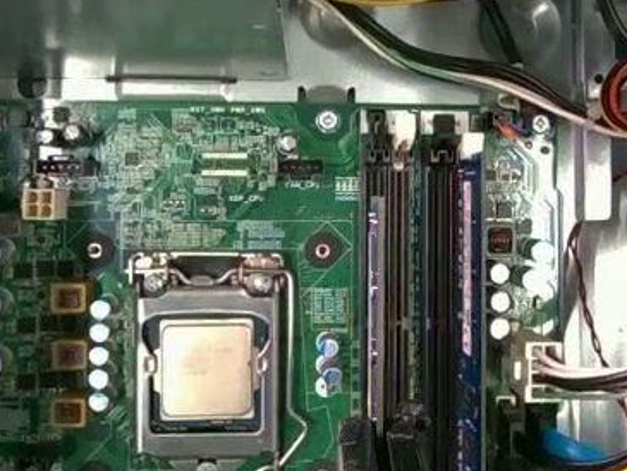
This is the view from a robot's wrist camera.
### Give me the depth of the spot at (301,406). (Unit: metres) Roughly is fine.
About 0.23 m.

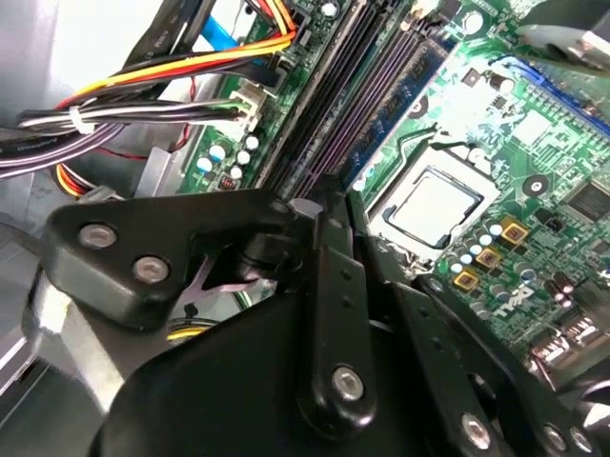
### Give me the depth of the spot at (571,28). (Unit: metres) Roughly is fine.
About 0.10 m.

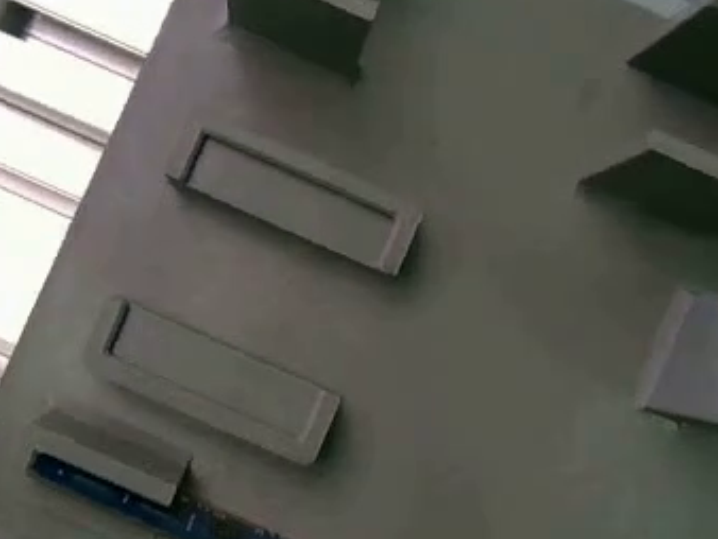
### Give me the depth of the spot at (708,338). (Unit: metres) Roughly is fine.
About 0.19 m.

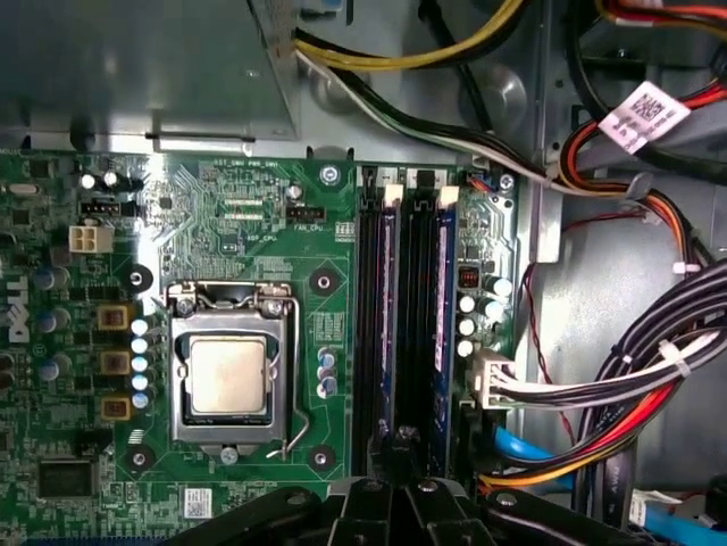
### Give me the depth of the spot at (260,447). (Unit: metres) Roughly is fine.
About 0.19 m.

